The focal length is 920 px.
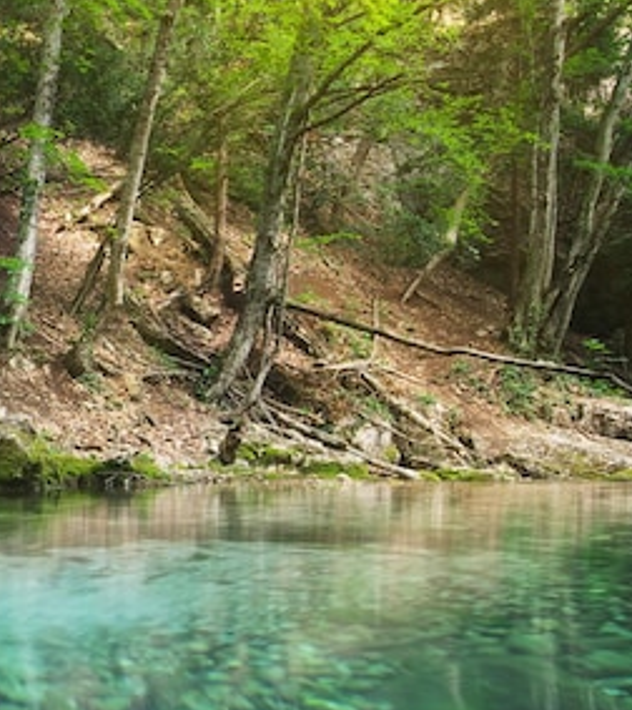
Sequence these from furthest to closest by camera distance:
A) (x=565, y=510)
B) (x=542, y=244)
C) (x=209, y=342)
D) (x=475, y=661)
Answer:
(x=542, y=244) > (x=209, y=342) > (x=565, y=510) > (x=475, y=661)

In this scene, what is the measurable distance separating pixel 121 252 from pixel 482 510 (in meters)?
5.61

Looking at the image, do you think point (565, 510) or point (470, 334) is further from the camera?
point (470, 334)

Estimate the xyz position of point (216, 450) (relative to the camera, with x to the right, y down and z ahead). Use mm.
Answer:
(-1237, 1224, 11537)

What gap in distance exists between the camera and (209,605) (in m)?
3.83

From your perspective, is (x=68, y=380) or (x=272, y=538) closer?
(x=272, y=538)

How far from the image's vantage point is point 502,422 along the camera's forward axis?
625 inches

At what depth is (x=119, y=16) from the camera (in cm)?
1529

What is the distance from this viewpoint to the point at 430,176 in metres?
20.2

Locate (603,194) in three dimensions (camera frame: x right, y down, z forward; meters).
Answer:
(6.29, -3.42, 20.50)

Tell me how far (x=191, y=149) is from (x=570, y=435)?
7921 mm

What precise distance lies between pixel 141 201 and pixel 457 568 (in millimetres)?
12601

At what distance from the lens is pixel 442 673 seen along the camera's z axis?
2783 mm

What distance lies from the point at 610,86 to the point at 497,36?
10.8 feet

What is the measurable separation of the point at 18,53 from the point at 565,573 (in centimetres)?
1134

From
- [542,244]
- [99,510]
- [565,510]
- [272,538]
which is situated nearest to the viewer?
[272,538]

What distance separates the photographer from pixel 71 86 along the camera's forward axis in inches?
558

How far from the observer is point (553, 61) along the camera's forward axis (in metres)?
17.8

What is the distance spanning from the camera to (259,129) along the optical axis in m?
17.3

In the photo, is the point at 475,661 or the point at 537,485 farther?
the point at 537,485

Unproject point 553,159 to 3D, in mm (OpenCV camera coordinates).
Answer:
(4394, -3536, 17459)

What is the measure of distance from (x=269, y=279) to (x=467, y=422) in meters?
4.68

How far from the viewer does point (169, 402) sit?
1243 cm
